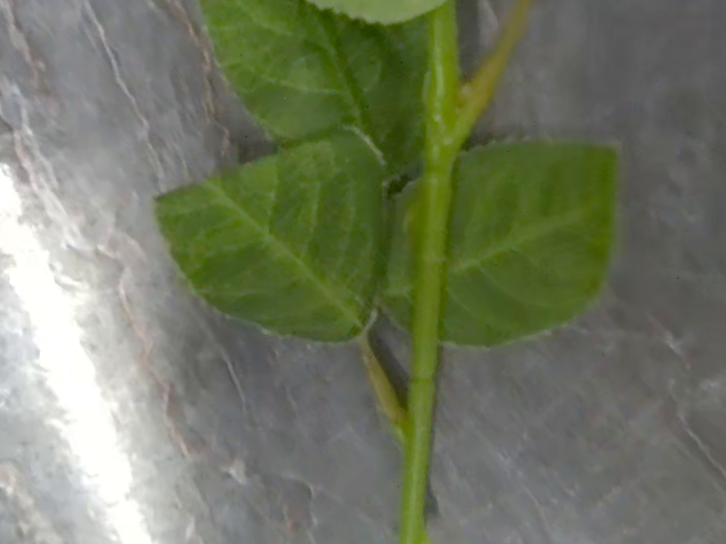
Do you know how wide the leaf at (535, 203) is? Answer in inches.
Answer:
1.1
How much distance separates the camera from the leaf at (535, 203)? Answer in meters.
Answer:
0.110
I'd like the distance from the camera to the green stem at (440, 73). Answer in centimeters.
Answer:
10.3
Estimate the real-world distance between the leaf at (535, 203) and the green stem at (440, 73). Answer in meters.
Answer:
0.027
